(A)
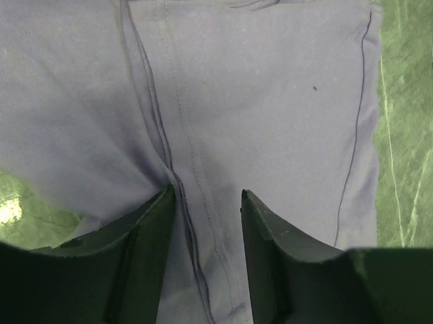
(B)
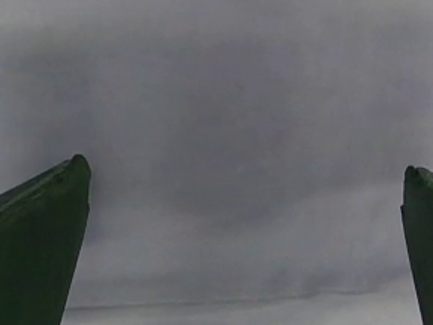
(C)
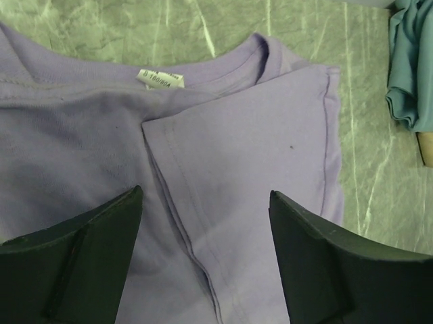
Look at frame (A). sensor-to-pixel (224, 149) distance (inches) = 6.8
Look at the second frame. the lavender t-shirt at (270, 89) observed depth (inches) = 6.4
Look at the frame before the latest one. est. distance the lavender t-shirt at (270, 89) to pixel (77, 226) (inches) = 2.5
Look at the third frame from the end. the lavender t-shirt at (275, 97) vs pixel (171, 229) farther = lavender t-shirt at (275, 97)
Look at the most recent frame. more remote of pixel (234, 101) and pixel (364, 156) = pixel (364, 156)
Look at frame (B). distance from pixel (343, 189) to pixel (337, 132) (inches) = 0.7
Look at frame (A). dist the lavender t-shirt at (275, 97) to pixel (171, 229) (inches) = 4.5
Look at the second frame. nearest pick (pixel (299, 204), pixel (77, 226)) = pixel (77, 226)
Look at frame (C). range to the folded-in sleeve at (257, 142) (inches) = 8.6
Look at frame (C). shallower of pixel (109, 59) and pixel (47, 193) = pixel (47, 193)
